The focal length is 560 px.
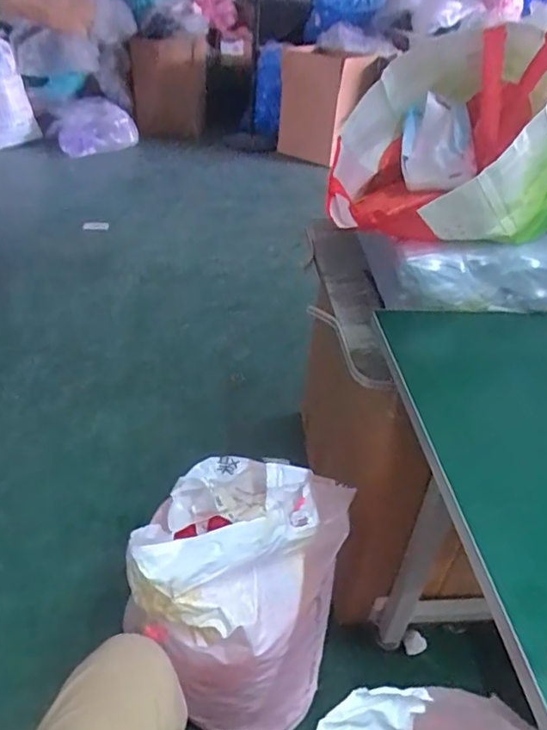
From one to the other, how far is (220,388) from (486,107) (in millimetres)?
1477

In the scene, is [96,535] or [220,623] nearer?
[220,623]

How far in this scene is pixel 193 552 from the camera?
0.725 metres

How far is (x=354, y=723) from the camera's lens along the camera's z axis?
49.2 centimetres

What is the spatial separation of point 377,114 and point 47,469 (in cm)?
131.8

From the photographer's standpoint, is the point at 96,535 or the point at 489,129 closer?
the point at 489,129

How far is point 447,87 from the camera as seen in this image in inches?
35.36

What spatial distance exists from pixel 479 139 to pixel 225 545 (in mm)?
651

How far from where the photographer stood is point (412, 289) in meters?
0.785

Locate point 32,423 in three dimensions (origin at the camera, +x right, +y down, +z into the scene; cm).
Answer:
(-77.6, 19.0, 179.4)

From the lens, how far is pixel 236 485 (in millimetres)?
1021

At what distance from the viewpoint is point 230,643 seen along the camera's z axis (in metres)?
0.764

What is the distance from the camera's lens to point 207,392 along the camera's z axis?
6.663 feet

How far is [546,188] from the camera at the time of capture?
2.426 feet

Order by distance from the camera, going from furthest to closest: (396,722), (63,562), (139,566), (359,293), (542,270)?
(63,562) > (359,293) > (542,270) > (139,566) > (396,722)

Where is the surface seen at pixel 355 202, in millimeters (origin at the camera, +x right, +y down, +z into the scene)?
(128, -251, 882)

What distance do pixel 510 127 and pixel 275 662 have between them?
83.2 centimetres

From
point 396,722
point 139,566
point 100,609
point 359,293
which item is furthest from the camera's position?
point 100,609

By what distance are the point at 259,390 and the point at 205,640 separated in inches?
55.62

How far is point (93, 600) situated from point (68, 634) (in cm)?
8.6

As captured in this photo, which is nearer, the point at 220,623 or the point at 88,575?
the point at 220,623

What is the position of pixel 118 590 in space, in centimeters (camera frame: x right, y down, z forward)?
(-35.5, 51.5, 126.4)

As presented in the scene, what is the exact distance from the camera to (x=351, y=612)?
1.186 m
